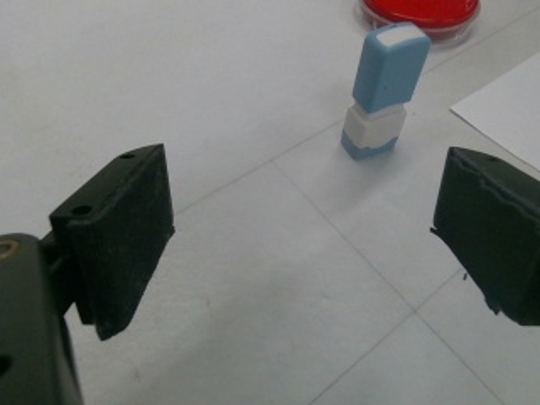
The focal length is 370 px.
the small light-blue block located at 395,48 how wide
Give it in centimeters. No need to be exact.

2

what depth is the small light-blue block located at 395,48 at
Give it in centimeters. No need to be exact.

13

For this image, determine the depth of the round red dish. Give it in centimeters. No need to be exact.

22

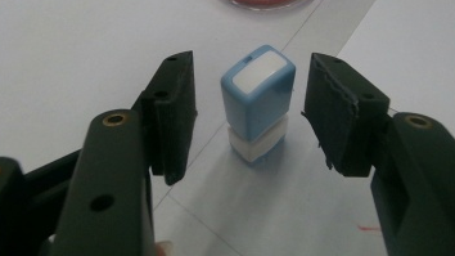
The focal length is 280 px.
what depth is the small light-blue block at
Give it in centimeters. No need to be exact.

9

